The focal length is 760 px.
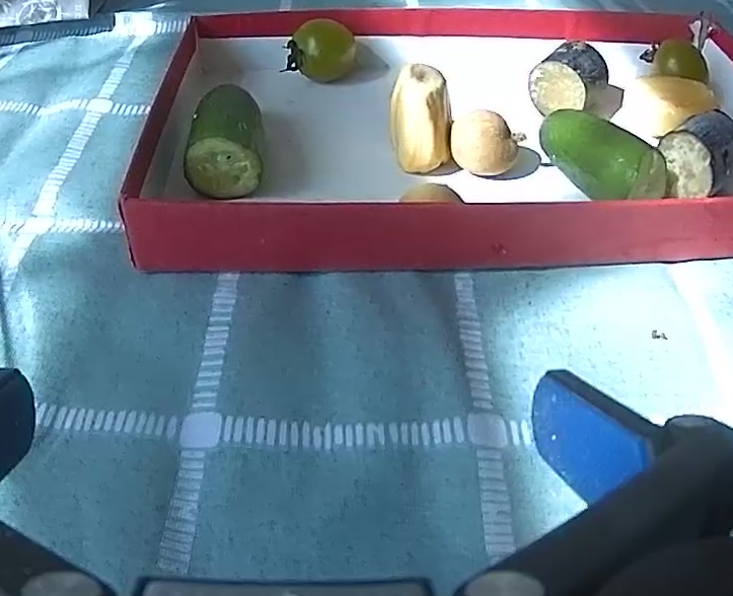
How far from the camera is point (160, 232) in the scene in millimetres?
269

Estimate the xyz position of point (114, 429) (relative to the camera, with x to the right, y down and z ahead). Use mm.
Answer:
(-78, 43, 227)

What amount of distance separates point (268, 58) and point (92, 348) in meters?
0.217

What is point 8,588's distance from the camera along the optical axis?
0.063m

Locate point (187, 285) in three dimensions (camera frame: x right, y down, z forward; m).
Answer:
(-0.067, -0.004, 0.279)

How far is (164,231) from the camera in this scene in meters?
0.268

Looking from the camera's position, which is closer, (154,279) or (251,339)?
(251,339)

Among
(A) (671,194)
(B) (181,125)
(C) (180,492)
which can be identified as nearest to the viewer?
(C) (180,492)

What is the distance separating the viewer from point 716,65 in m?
0.401

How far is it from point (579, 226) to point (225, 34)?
0.240 m

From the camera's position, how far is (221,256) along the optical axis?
0.910 feet

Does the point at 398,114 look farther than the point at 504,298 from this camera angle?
Yes

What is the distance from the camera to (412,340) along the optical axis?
0.262 m

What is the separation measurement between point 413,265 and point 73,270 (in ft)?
0.435

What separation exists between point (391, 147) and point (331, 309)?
108 millimetres

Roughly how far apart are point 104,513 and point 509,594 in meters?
0.166

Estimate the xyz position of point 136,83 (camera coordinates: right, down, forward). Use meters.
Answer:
(-0.129, -0.120, 0.400)

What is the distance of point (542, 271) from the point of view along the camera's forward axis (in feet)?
0.952

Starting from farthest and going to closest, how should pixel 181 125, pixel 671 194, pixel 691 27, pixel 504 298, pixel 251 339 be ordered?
pixel 691 27, pixel 181 125, pixel 671 194, pixel 504 298, pixel 251 339

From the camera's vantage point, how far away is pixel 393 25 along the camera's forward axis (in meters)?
0.411

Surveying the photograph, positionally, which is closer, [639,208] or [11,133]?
[639,208]

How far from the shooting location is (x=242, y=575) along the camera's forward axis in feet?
0.639

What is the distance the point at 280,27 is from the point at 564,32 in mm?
167
